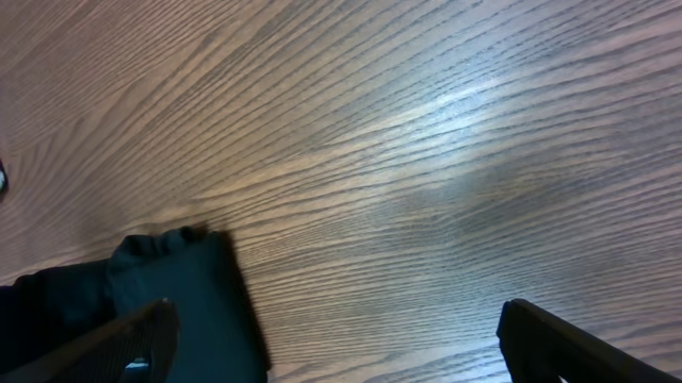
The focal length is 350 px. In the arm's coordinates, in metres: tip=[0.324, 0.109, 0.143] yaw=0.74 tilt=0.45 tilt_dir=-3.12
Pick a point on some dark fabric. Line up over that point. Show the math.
Dark fabric: pixel (176, 266)
Where the gripper would land: (415, 212)
Offset right in the image ~ -0.177 m
Offset up in the image ~ -0.050 m
Image right, in the arm's axes = (cos(yaw), sin(yaw)) = (cos(0.74), sin(0.74)) = (0.738, 0.674)
Image up, in the arm's axes = (-sin(yaw), cos(yaw)) = (-0.674, 0.738)
Move = offset right * image right + offset up * image up = -0.177 * (0.738, 0.674) + (-0.050) * (-0.674, 0.738) = (-0.097, -0.156) m
New position = tip + move = (0.324, 0.109) + (-0.097, -0.156) = (0.227, -0.047) m
Distance to move = sqrt((-0.097)**2 + (-0.156)**2) = 0.184 m
Lined up before moving (within 0.02 m)? 0.184 >= 0.02, so no
